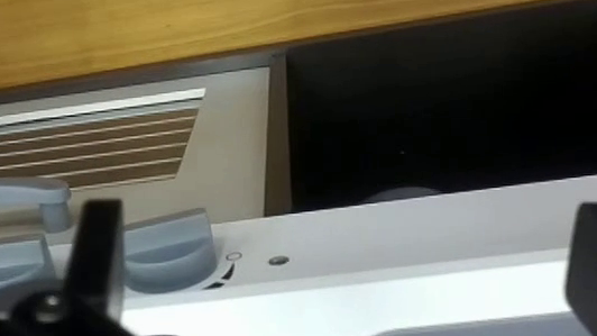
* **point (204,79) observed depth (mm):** 665
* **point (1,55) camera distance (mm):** 749
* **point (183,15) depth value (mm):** 735
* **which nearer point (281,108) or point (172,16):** point (281,108)
